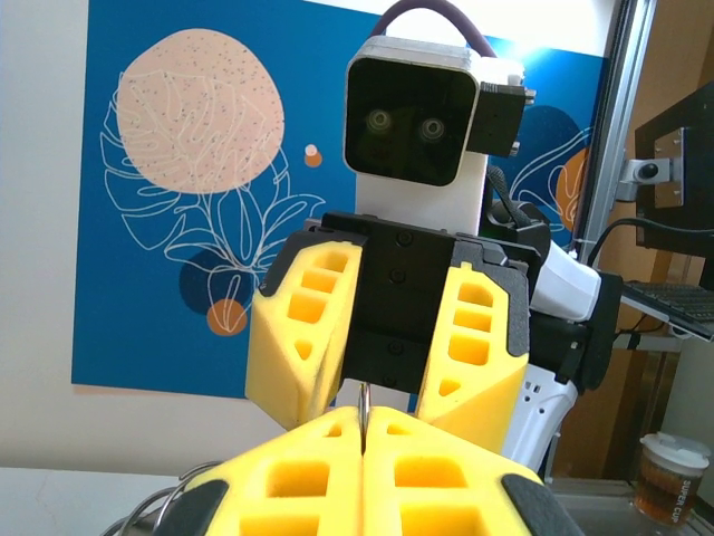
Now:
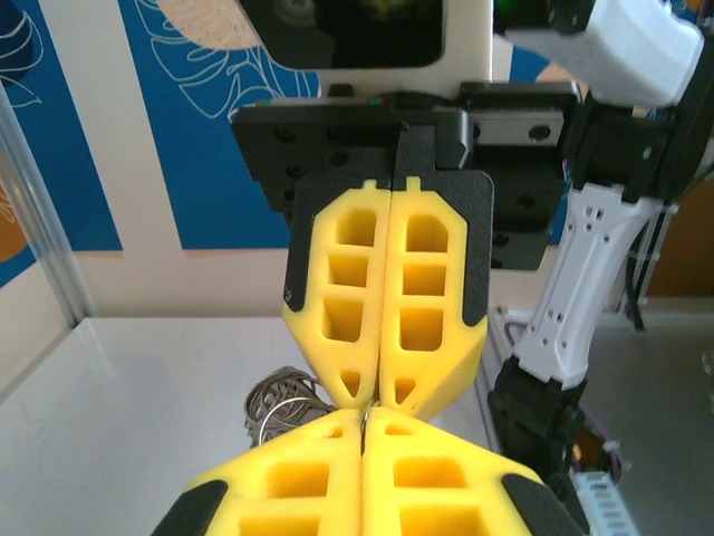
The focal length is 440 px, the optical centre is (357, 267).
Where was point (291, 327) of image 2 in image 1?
moved
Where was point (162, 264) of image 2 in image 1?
[40, 398]
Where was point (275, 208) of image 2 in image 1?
moved
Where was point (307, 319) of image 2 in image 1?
moved
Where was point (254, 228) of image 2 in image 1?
[164, 368]
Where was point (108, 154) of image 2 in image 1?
[18, 268]
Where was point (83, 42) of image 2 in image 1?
[32, 160]
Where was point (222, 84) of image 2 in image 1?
[166, 220]
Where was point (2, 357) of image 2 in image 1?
out of view
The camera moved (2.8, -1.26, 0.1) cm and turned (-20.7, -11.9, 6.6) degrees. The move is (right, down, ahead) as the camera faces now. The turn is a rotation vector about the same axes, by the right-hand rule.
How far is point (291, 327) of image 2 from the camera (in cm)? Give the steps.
In image 1: it moved, so can't triangulate
Depth ≈ 10.9 cm
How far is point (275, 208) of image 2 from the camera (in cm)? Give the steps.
In image 1: it moved, so can't triangulate
Depth ≈ 15.6 cm
